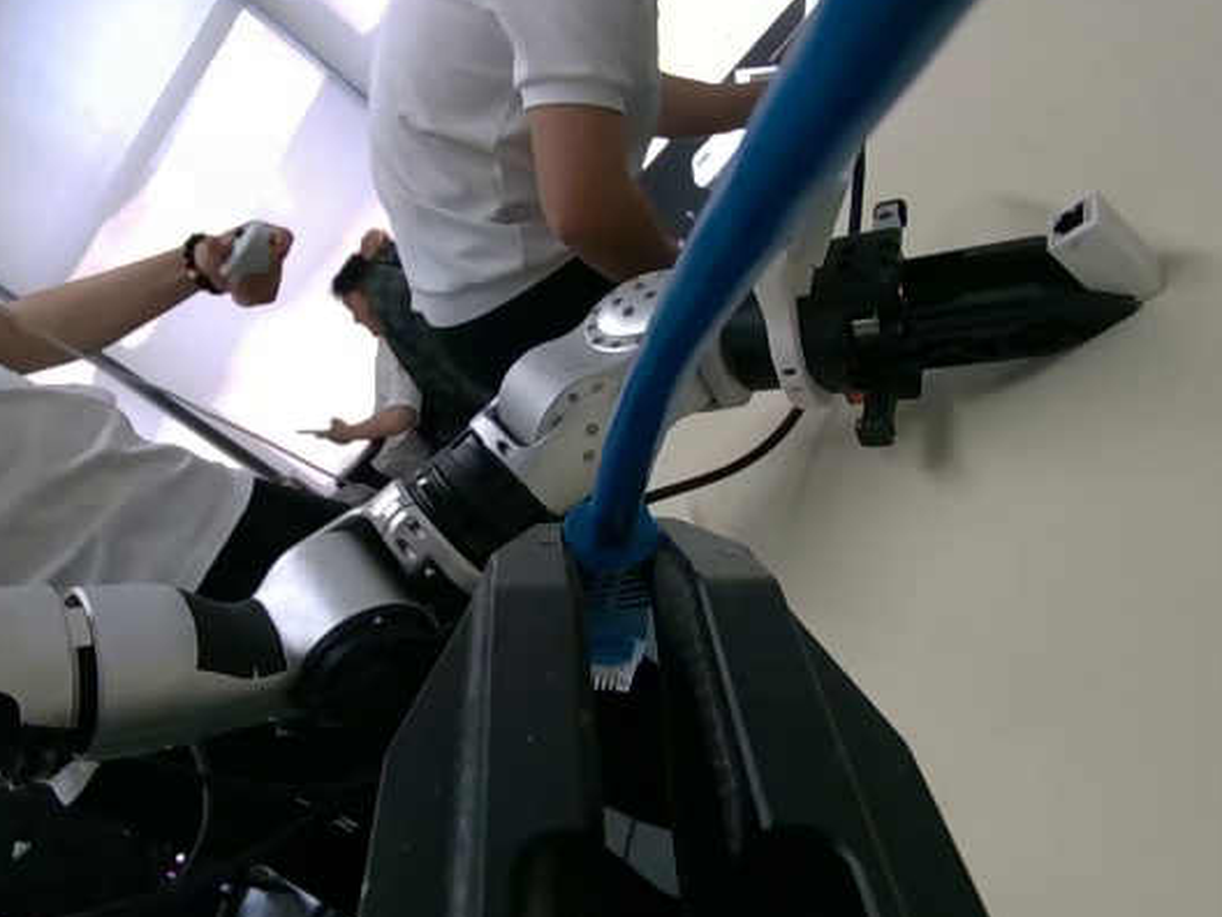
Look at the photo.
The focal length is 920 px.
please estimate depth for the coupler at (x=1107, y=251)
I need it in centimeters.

28.8cm.

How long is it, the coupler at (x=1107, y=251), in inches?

1.6in.

